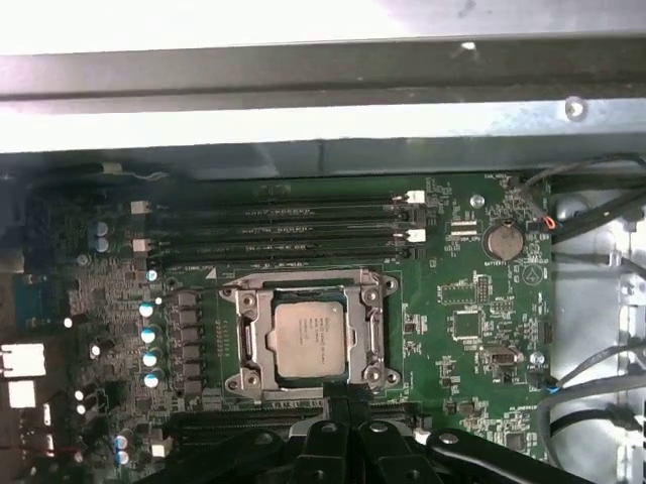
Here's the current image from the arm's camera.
Question: Nearer to camera: the cpu located at (314, 337), or point (473, 142)?
Answer: Should be point (473, 142).

Question: depth from camera for point (586, 336)
Answer: I'd say 25.7cm.

Question: Calculate the distance from the cpu located at (314, 337) to the green motherboard located at (473, 312).
Answer: Close to 9.7cm.

Question: Distance from camera: which is greater, point (177, 117) or the green motherboard located at (473, 312)?
Answer: Probably the green motherboard located at (473, 312).

Question: In terms of distance to the camera, which is greater: point (102, 468) or point (153, 173)?
Answer: Point (102, 468) is farther.

Question: Estimate how far from the lens point (401, 127) is.
Answer: Looks like 8.3cm.

